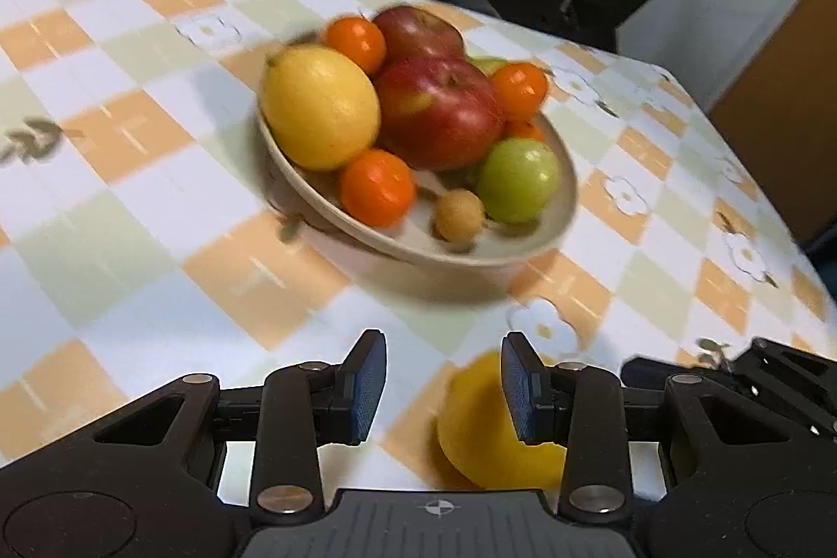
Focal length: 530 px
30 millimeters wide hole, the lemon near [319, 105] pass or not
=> no
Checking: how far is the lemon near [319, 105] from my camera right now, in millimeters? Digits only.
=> 229
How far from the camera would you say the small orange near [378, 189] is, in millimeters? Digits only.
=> 241
